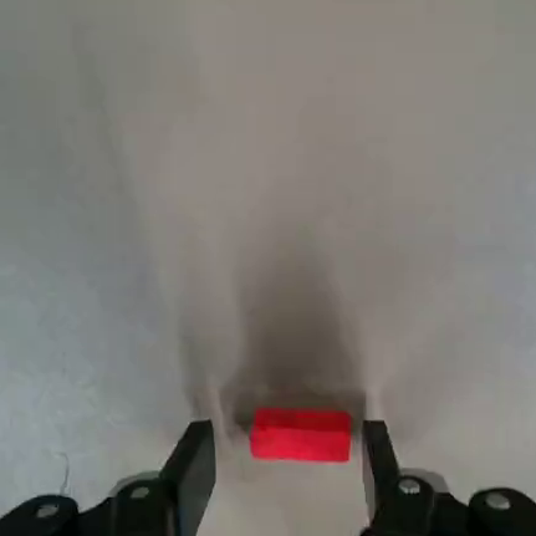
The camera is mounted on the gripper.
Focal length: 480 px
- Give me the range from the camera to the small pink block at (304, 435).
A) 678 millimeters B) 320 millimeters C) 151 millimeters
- C)
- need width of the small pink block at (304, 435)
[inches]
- 0.6 inches.
